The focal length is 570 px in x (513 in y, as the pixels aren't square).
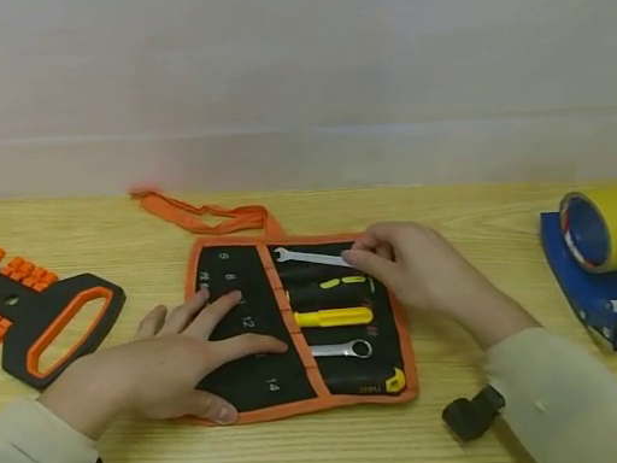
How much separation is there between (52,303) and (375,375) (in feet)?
1.027

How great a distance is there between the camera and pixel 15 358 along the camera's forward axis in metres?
0.507

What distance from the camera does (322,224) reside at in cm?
61.3

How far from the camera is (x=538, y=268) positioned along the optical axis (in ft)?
2.040

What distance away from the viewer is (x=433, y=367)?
54.9 centimetres

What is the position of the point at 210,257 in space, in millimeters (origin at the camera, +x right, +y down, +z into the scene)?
(-101, 29, 585)

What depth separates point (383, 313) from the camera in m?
0.565

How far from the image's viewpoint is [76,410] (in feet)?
1.253

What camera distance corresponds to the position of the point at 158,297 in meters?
0.563

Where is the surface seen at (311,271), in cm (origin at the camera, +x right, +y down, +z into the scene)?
(0.2, 4.3, 58.2)

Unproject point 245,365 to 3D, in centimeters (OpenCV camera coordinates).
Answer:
(-5.8, 13.4, 53.0)

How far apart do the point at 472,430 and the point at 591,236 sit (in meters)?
0.239

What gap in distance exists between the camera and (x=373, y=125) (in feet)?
1.887

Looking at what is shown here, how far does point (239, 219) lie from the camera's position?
24.19 inches
